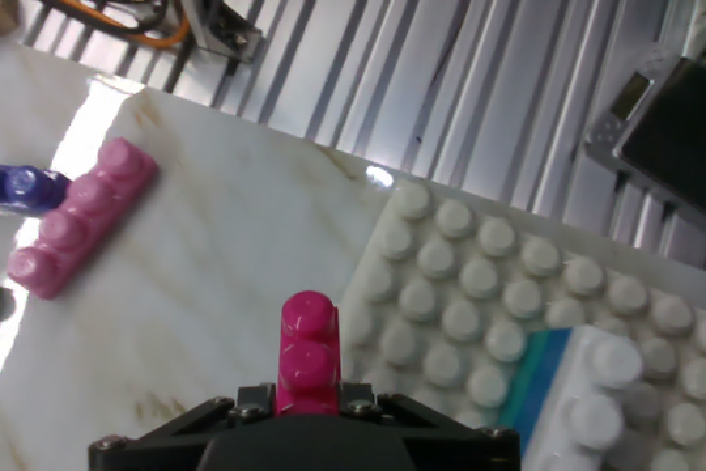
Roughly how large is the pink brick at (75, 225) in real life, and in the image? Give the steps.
Actual span ~ 12.1 cm
Edge pixels: (25, 285), (139, 149)
Apparent span = sqrt((139 - 25)**2 + (285 - 149)**2) = 177 px
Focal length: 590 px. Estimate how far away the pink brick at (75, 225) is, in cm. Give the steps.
Distance from the camera = focal length * actual span / apparent span = 590 * 12.1 / 177 = 40.3 cm
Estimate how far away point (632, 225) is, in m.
0.452
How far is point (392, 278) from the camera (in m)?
0.398
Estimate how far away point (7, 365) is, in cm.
42.4
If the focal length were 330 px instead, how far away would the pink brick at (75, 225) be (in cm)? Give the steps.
Distance from the camera = focal length * actual span / apparent span = 330 * 12.1 / 177 = 22.6 cm
